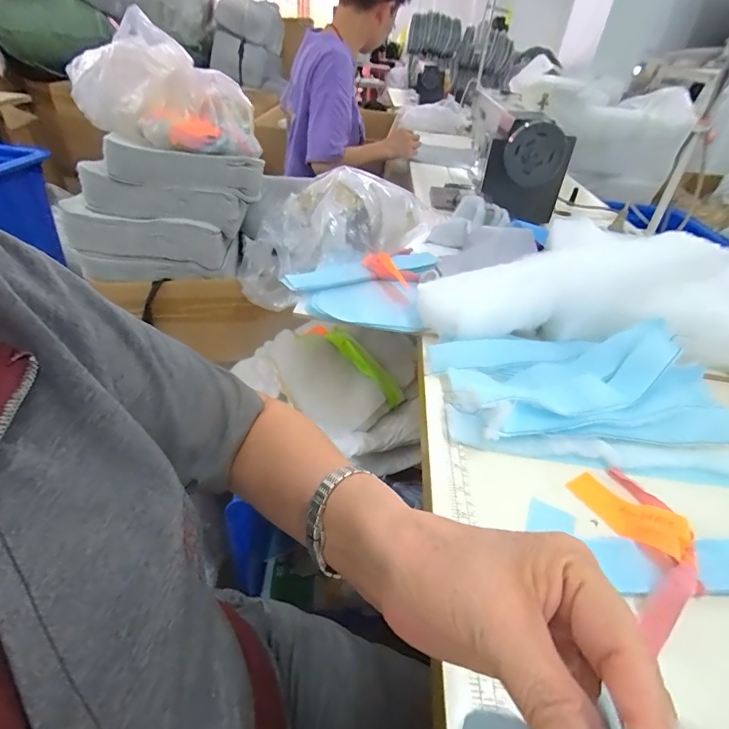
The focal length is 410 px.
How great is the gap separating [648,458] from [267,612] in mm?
420

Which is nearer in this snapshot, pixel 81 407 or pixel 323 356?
pixel 81 407

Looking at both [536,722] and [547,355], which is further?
[547,355]

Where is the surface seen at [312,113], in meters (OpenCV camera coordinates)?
(-0.143, -0.688, 1.125)

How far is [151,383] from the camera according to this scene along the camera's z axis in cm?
23.3

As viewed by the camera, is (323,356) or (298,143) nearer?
(323,356)

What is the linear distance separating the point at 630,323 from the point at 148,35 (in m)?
0.852

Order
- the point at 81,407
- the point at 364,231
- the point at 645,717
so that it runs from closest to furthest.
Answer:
1. the point at 645,717
2. the point at 81,407
3. the point at 364,231

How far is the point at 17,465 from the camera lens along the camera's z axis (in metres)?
0.163

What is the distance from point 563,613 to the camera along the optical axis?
147 millimetres

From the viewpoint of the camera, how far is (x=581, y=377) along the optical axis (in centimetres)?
47.8

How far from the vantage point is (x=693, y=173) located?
5.566ft

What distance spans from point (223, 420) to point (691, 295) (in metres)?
0.571

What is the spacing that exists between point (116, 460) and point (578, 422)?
0.418 meters

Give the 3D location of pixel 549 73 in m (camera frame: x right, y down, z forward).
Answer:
(0.736, -1.161, 1.635)

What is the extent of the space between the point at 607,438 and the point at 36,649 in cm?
46.9

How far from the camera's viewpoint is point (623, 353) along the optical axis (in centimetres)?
50.0

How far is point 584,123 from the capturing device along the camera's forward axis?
1522mm

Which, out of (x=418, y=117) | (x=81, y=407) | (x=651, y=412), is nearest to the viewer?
(x=81, y=407)

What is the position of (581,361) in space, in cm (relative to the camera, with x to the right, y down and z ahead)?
(26.6, -0.3, 50.4)

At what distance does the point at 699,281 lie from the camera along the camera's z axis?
51.3cm

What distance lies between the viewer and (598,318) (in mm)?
529

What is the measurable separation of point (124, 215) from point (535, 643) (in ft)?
2.654
